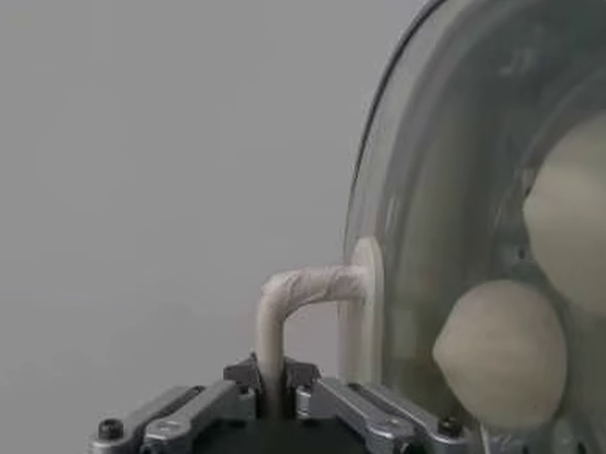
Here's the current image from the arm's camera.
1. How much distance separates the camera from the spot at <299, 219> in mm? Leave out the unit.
530
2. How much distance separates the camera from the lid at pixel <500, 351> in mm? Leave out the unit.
256
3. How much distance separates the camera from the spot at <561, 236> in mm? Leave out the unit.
193
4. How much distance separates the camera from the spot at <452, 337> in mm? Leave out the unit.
274
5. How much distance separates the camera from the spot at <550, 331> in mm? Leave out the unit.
252
